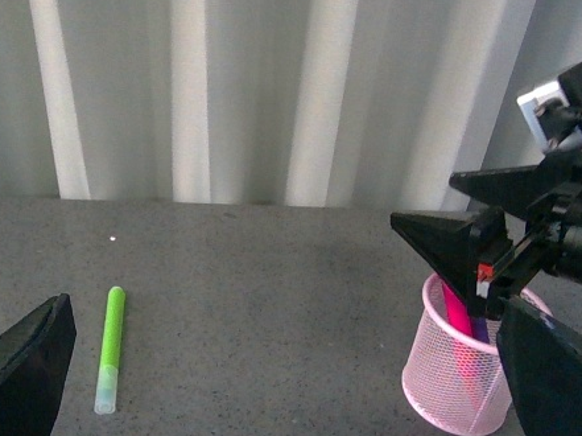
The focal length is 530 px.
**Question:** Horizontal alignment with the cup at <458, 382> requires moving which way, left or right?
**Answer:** right

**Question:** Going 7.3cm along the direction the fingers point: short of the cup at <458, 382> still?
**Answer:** Yes.

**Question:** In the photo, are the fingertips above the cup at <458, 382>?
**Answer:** Yes.

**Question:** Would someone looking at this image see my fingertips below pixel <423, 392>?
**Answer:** No.

